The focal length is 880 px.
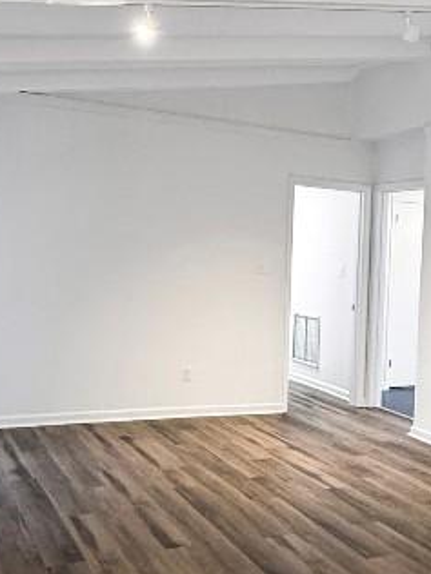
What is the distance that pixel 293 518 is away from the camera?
4.72 meters

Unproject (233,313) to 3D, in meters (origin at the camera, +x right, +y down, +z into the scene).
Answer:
(0.16, 0.25, 7.85)

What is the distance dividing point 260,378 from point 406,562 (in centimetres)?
399

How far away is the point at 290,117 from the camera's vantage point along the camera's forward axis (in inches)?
318

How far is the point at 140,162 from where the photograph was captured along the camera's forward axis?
7607 millimetres

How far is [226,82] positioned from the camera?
7.17 meters

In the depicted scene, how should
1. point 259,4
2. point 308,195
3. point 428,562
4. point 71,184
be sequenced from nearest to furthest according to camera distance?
1. point 428,562
2. point 259,4
3. point 71,184
4. point 308,195

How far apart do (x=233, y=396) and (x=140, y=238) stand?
62.7 inches

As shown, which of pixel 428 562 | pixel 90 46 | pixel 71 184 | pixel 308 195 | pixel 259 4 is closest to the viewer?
pixel 428 562

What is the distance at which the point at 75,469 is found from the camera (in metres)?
5.79

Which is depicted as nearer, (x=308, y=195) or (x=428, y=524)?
(x=428, y=524)

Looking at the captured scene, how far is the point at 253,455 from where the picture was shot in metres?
6.33

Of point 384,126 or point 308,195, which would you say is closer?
point 384,126

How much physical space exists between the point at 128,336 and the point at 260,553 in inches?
143

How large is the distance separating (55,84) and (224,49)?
1.27 metres

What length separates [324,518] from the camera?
186 inches

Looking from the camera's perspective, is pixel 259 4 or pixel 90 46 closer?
pixel 259 4

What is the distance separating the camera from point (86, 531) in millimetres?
4448

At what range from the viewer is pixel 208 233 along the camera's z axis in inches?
307

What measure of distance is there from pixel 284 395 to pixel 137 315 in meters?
1.56

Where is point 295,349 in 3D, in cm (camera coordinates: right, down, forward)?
(92, 73, 1016)

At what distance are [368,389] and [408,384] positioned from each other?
69.2 inches

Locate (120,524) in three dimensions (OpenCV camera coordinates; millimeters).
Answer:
(-503, 1251, 4575)
